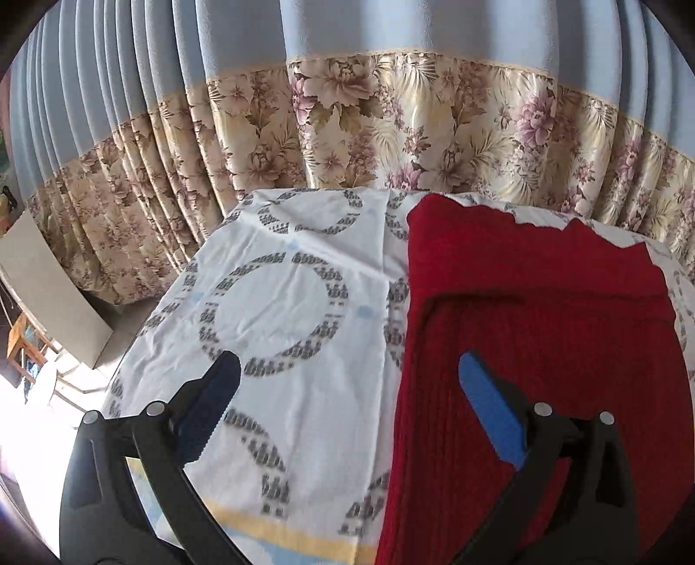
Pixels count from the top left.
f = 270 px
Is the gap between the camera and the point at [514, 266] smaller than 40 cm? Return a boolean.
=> True
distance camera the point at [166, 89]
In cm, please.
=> 42.3 cm
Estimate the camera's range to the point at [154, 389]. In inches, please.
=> 8.1 in
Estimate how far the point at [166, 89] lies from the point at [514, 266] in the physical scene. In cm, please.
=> 79.3 cm
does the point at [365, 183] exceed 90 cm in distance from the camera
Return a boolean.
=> False
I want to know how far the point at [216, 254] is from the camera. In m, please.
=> 0.353 m
